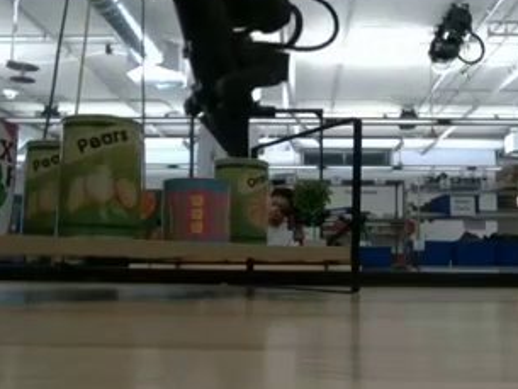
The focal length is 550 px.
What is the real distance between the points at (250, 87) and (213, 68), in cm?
7.7
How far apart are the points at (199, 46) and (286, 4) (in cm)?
12.8
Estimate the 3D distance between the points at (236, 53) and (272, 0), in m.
0.083
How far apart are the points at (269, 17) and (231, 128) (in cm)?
14.4
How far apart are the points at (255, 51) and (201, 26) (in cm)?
6.5
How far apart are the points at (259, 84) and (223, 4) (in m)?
0.122
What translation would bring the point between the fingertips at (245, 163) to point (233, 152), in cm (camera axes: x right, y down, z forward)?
-1.2, -1.3, -1.4
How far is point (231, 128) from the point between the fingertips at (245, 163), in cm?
4.6
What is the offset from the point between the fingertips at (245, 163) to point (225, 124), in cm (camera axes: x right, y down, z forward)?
-2.0, -4.1, -3.0
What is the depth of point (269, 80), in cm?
55.2
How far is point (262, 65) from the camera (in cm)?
54.9
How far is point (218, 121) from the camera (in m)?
0.605
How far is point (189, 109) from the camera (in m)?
0.674
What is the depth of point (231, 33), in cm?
60.8
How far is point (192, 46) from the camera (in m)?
0.593
